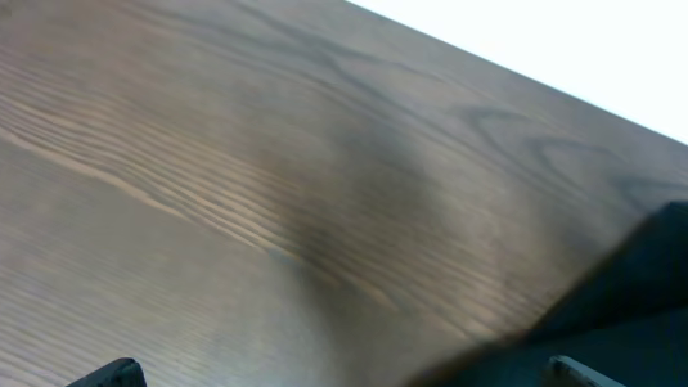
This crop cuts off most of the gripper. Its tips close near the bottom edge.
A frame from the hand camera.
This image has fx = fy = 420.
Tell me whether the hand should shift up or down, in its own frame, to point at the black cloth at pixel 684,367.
down
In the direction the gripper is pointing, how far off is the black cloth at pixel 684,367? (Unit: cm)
19.7
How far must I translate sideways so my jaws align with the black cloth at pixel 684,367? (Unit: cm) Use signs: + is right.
29.1
